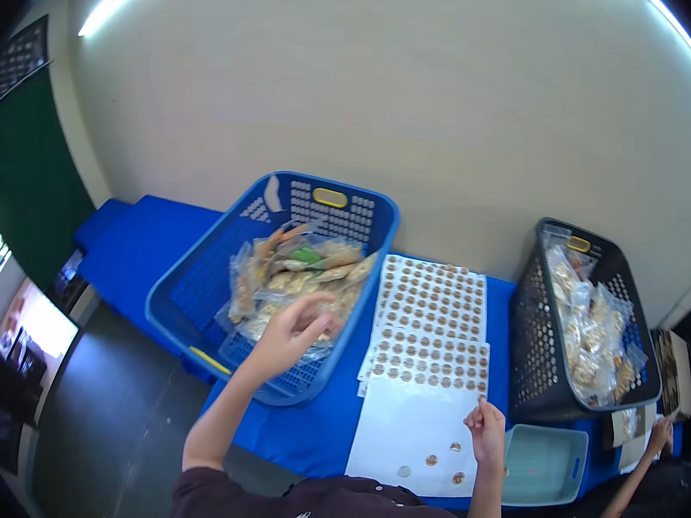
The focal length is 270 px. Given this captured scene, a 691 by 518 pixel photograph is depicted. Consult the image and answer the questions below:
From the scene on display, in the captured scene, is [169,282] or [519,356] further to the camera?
[519,356]

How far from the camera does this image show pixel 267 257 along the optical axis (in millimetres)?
773

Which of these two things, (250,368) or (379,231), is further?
(379,231)

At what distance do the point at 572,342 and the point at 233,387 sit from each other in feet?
2.350

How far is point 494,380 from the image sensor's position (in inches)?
24.77

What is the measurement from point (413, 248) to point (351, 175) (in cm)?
34.1

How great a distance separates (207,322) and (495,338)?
0.876 metres

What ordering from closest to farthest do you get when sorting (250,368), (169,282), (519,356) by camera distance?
(250,368)
(169,282)
(519,356)

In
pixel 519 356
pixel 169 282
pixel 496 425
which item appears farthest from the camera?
pixel 519 356

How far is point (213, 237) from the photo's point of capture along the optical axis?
2.073 feet

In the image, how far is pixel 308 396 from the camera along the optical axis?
0.357m

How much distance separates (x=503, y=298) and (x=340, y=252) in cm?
63.9

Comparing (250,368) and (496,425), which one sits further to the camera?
(496,425)

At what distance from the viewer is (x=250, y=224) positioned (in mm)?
758

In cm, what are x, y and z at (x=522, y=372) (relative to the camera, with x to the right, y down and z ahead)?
(46.5, 29.6, 53.3)

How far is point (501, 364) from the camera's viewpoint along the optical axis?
660mm

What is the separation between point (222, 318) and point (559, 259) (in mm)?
988

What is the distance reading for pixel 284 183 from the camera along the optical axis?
2.509 ft

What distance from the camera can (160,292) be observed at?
505 mm

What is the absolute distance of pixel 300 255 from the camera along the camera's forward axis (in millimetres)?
796

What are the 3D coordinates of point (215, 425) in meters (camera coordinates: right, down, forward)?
(-0.184, 0.233, 0.284)

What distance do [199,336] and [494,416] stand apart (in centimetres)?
71.0

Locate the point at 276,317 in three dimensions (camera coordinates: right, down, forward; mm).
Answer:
(-78, 66, 288)
